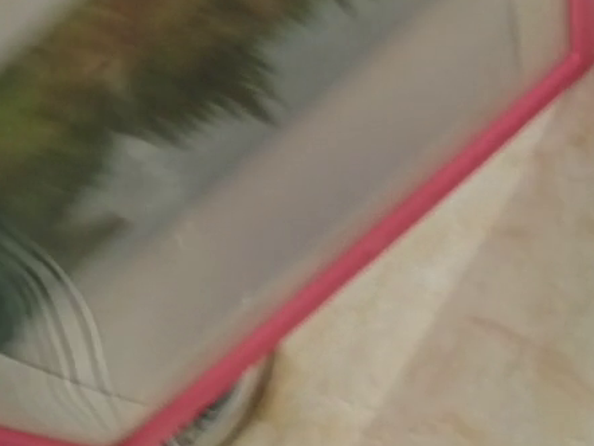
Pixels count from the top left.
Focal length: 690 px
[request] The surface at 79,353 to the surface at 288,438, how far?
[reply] 0.279m
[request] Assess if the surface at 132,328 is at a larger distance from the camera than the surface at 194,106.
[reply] yes
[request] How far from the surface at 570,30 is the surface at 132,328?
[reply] 0.313m
